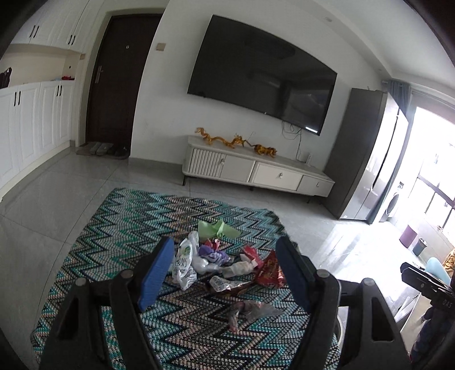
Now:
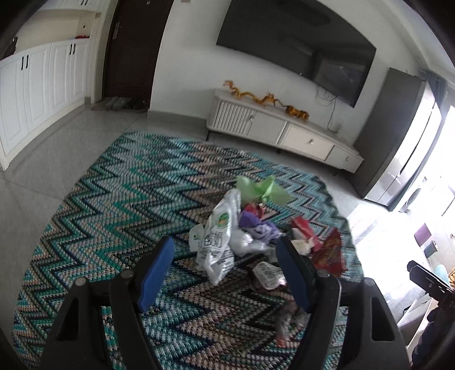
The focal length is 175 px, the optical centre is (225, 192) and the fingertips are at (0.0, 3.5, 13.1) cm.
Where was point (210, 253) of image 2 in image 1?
[179, 270]
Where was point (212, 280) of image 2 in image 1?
[183, 288]
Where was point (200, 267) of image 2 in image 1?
[175, 281]
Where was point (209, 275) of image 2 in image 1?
[181, 285]
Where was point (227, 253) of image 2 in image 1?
[191, 271]
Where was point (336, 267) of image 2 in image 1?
[275, 278]
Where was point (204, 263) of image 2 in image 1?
[177, 277]
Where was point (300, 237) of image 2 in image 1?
[245, 259]
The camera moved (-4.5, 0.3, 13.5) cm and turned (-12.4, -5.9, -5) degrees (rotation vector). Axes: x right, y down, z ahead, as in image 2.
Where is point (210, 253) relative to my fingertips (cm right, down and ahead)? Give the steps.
Same point in image 1: (179, 270)
Lens distortion: too large to triangulate
Depth by eye ≈ 19.0 cm
Right of the camera ≈ -1.7 cm
Down from the camera ≈ 6.9 cm
Offset = (right, down, depth) - fingertips = (-1.7, 6.9, 19.0) - (0.0, 3.5, 13.1) = (-1.7, 3.4, 5.9) cm
Between the fingers? no
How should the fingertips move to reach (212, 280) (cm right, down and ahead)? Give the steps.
Same point in image 1: (183, 288)
Lens distortion: too large to triangulate
Depth by eye ≈ 18.3 cm
Right of the camera ≈ -1.4 cm
Down from the camera ≈ 10.2 cm
Offset = (right, down, depth) - fingertips = (-1.4, 10.2, 18.3) - (0.0, 3.5, 13.1) = (-1.4, 6.7, 5.2) cm
Between the fingers? no
